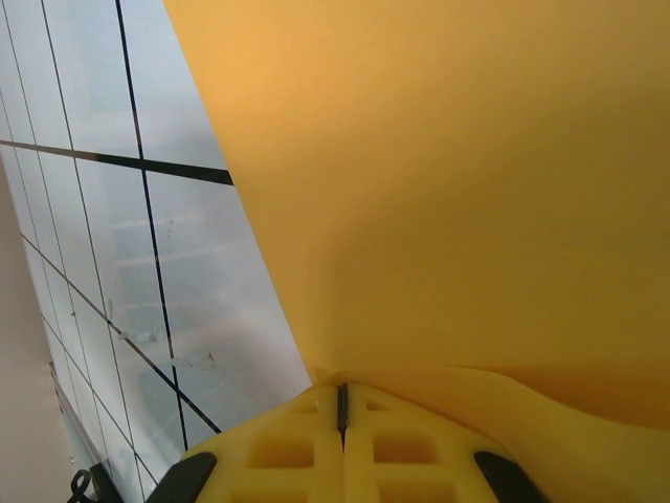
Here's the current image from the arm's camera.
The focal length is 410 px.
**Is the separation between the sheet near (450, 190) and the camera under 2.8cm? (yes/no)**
No.

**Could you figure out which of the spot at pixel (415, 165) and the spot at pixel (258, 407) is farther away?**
The spot at pixel (258, 407).

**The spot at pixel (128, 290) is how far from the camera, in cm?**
20.6cm.

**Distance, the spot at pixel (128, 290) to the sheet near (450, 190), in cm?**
18.8cm.

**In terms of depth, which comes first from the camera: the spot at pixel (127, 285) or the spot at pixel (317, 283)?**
The spot at pixel (317, 283).

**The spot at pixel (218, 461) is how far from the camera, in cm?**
6.0cm.

